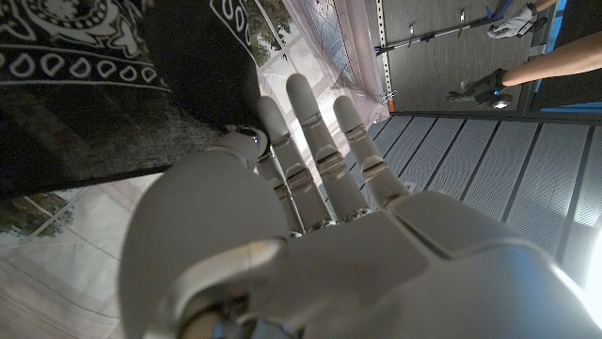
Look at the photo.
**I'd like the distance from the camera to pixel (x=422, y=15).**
about 1.41 metres

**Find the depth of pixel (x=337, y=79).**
about 0.65 metres

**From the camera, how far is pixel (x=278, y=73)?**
about 0.52 metres

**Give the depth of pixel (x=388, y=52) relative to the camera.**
about 1.69 metres

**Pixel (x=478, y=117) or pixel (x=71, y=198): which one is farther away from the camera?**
pixel (x=478, y=117)

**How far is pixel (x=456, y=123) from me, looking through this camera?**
about 1.67 metres

